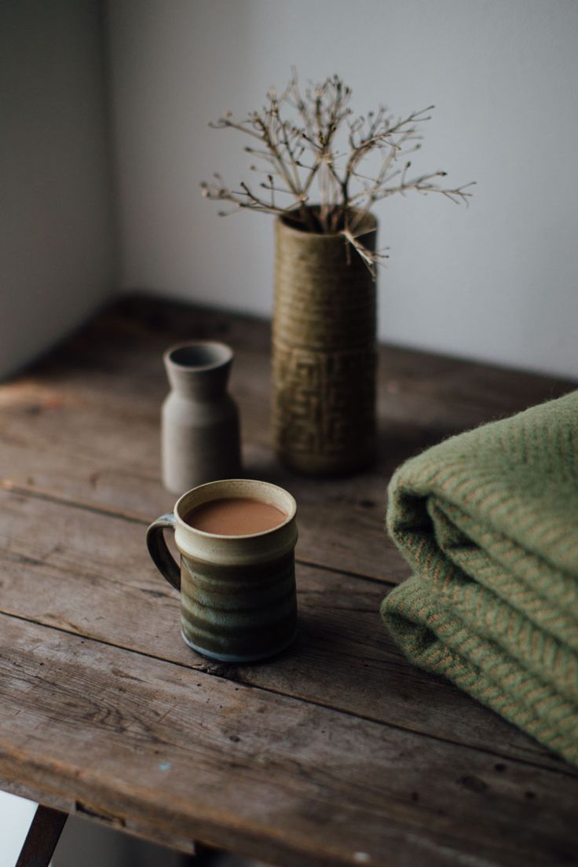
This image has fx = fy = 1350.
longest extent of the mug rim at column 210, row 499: 81 millimeters
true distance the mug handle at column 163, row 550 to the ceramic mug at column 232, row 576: 85 millimeters
